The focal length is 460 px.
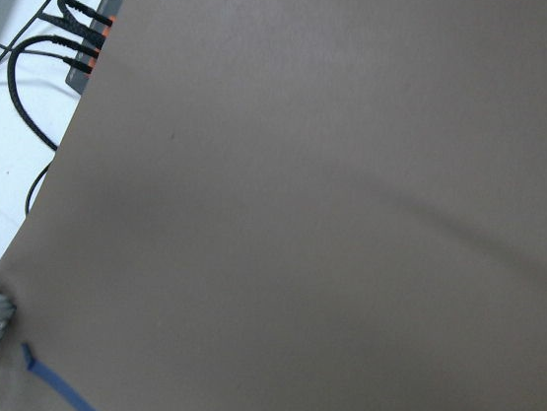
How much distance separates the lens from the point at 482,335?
225 millimetres

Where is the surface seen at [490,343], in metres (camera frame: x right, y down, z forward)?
(0.107, 0.068, 0.223)

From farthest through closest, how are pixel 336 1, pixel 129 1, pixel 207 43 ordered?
pixel 129 1, pixel 207 43, pixel 336 1

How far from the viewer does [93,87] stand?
12.47 inches

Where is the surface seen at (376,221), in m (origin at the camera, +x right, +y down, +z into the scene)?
(0.056, 0.009, 0.246)

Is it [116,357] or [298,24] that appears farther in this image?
[116,357]

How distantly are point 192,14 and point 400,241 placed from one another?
0.191 metres

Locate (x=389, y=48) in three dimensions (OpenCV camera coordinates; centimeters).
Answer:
(6.3, -8.5, 24.5)

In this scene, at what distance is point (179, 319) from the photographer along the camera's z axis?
11.33 inches

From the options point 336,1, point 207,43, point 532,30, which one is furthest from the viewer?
point 207,43

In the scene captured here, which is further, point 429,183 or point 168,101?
point 168,101

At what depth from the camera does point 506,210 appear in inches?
8.77

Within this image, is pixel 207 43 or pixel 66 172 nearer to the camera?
pixel 207 43

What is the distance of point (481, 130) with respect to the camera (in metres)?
0.228

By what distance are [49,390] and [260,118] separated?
23.9 centimetres

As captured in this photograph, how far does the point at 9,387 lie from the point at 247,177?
239 mm

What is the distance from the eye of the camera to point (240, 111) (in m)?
0.276

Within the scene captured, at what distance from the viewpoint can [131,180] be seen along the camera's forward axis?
0.303 meters

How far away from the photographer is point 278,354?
0.866 feet

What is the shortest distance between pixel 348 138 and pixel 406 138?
0.031 meters

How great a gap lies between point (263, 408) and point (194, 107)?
0.186 metres

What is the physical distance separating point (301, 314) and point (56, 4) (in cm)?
38.1

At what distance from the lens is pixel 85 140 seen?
31.8 centimetres
